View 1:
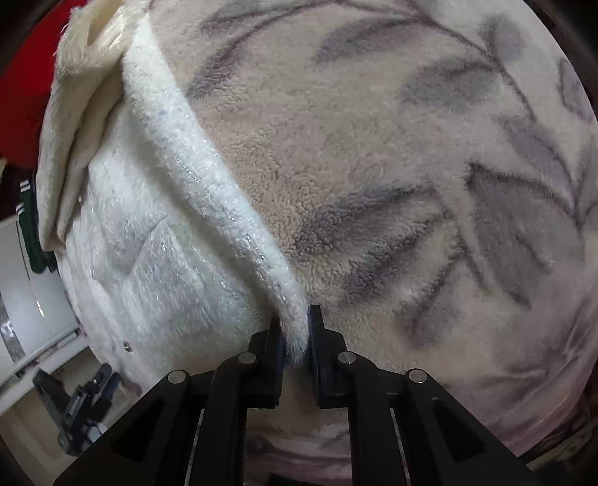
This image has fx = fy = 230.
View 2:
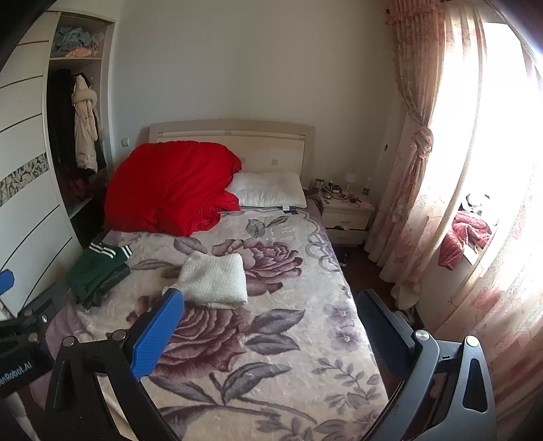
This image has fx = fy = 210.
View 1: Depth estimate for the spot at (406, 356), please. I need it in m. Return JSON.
{"result_m": 0.107}
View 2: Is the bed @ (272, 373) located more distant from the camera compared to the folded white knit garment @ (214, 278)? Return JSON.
{"result": false}
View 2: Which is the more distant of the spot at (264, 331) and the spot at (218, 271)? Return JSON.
{"result": "spot at (218, 271)"}
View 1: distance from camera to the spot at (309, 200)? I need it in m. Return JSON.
{"result_m": 0.107}
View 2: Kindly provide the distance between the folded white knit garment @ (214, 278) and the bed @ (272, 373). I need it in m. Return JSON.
{"result_m": 0.477}
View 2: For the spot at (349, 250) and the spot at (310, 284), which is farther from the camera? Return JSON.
{"result": "spot at (349, 250)"}
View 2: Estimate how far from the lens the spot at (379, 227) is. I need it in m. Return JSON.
{"result_m": 1.636}
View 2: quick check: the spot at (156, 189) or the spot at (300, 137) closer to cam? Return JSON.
{"result": "spot at (156, 189)"}
